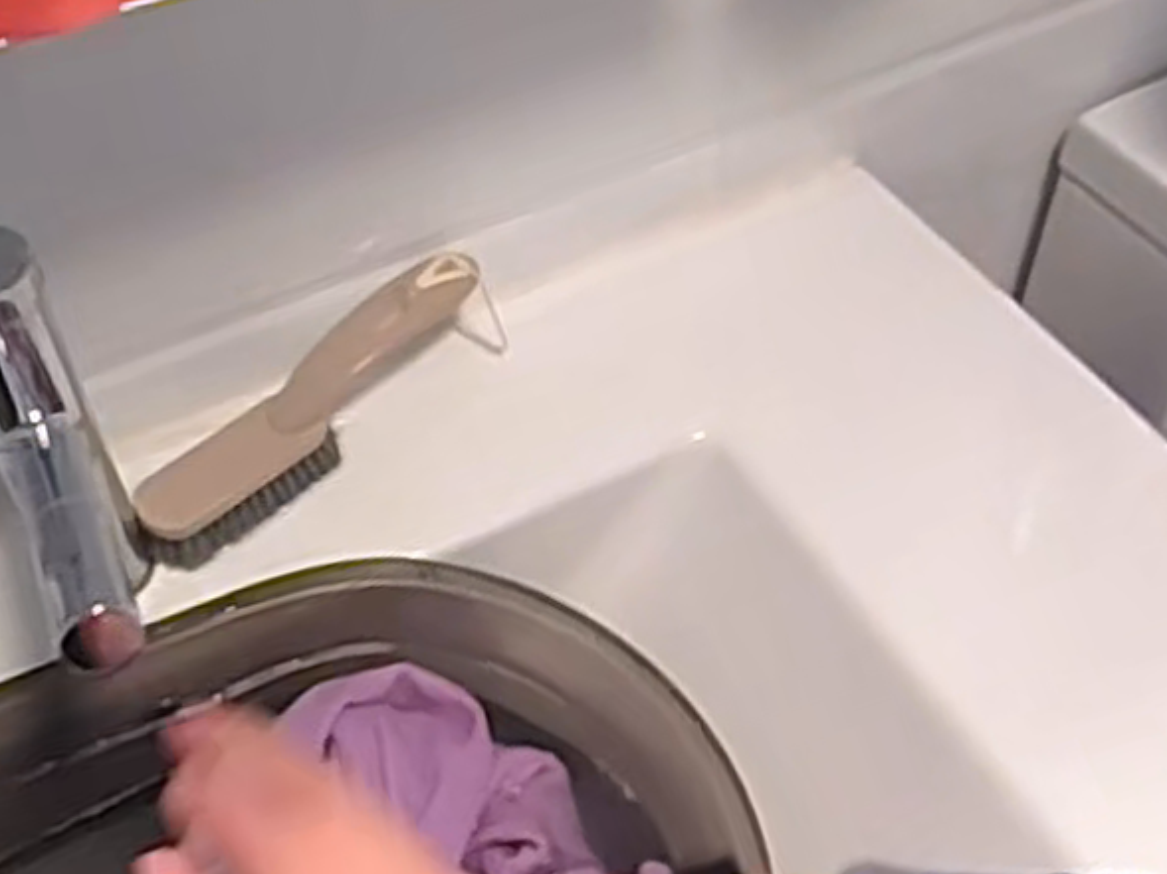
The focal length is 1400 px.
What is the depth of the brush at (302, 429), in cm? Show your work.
Opposite edges: (136, 537), (485, 286)
Physical size across the line of sight ≈ 21.5 cm
Size in pixels = √((485 - 136)² + (537 - 286)²) = 430 px
Depth = focal length · physical size / size in pixels = 1400 · 21.5 / 430 = 70.0 cm
